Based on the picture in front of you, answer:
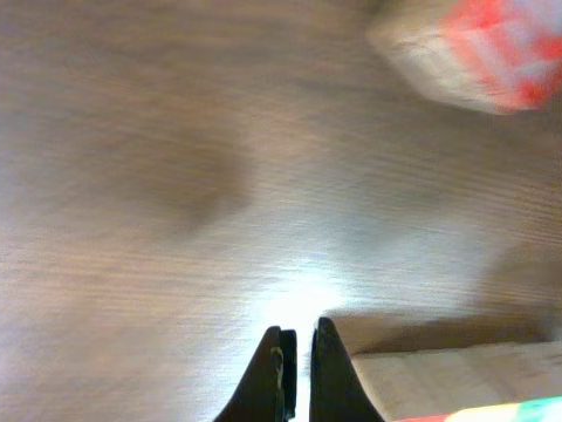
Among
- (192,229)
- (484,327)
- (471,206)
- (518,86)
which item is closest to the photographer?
(518,86)

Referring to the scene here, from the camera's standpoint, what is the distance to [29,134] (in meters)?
0.091

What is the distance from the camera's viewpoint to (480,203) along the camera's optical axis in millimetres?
137

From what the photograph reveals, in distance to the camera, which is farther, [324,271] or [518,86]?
[324,271]

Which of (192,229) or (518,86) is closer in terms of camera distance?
(518,86)

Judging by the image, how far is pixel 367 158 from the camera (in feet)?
0.386

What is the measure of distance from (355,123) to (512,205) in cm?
7.7

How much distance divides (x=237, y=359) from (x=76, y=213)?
0.073 m

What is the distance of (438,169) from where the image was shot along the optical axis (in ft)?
0.415

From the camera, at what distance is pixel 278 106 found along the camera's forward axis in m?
0.104

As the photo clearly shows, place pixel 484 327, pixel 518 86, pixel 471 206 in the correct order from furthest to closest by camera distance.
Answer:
1. pixel 484 327
2. pixel 471 206
3. pixel 518 86

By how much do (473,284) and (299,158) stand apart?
0.316 feet

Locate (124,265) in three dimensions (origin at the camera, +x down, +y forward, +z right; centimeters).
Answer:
(1.6, 11.0, -4.5)

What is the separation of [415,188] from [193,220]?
7.3cm

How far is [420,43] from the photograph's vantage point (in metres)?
0.089

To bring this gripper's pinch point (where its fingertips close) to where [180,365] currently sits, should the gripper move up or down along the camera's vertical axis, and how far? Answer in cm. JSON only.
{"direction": "down", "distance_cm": 1.8}

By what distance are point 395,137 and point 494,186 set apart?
0.049 m

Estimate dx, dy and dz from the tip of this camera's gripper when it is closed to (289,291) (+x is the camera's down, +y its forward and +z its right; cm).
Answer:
(-0.7, 3.4, 0.2)

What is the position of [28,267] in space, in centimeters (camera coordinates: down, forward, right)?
(1.5, 10.3, -6.8)

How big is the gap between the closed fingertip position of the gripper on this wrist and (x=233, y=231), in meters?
0.038

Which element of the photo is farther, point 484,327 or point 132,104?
point 484,327

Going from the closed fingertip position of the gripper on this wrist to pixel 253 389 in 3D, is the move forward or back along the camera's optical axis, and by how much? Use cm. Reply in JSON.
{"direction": "back", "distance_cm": 2.8}

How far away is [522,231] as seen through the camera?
0.149 meters

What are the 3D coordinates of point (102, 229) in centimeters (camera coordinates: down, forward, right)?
(0.5, 10.4, -4.9)

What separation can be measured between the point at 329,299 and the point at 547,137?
3.86 inches

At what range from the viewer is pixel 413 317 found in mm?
151

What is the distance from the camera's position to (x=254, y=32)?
0.312 feet
